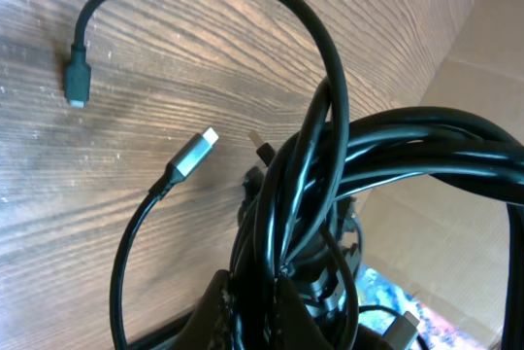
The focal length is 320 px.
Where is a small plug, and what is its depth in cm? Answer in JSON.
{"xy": [77, 79], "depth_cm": 17.2}
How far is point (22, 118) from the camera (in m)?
0.166
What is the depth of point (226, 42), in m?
0.244
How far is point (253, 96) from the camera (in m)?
0.303
